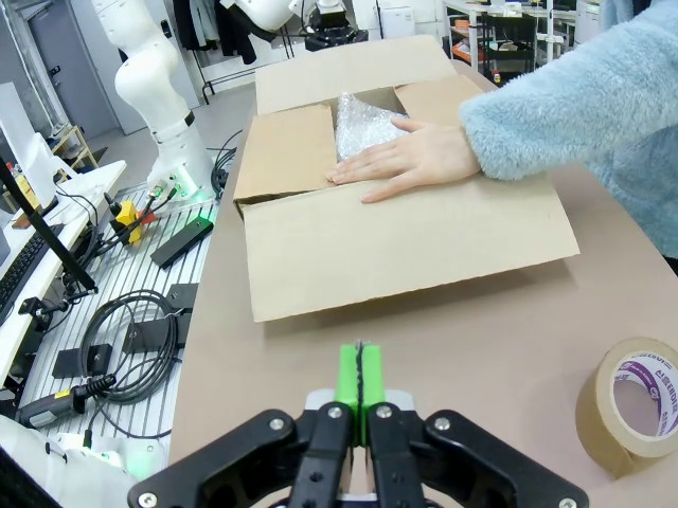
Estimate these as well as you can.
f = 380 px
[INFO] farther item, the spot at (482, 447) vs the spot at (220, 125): the spot at (220, 125)
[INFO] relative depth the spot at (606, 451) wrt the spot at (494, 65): -235.5 cm
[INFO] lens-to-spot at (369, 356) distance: 13.5 cm
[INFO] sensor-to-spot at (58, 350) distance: 63.3 cm
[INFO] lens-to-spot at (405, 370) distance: 34.1 cm
